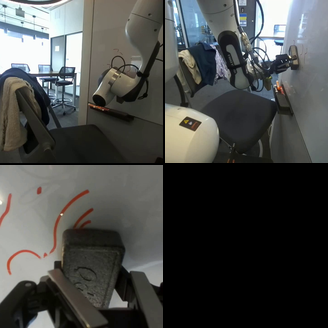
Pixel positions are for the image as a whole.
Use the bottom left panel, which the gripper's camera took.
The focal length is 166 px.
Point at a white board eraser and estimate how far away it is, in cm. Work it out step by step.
Pixel: (92, 262)
Opposite edges: (61, 266), (120, 269)
Span in pixels = √((120 − 61)² + (269 − 266)²) = 59 px
True span ≈ 4.9 cm
Distance = focal length × true span ÷ span in pixels = 166 × 4.9 ÷ 59 = 13.8 cm
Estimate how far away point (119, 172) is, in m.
0.127
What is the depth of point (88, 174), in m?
0.130
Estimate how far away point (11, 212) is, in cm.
15.6
